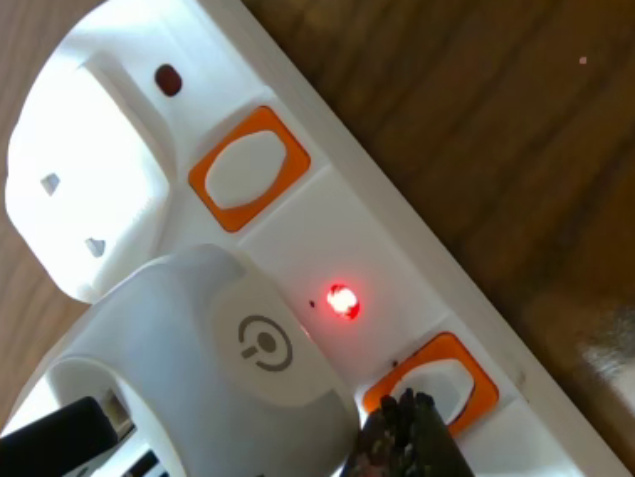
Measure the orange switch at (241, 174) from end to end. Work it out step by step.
Real span ≈ 2.2 cm
Edge pixels: (207, 204), (290, 133)
Span in pixels = √((290 - 207)² + (204 - 133)²) = 109 px
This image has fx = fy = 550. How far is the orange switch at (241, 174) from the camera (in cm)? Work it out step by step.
Depth = focal length × real span / span in pixels = 550 × 2.2 / 109 = 11.1 cm
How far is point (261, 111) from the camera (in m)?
0.104
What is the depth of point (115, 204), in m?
0.114
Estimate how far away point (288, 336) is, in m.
0.087
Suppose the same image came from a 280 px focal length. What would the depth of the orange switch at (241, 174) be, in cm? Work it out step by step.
Depth = focal length × real span / span in pixels = 280 × 2.2 / 109 = 5.7 cm
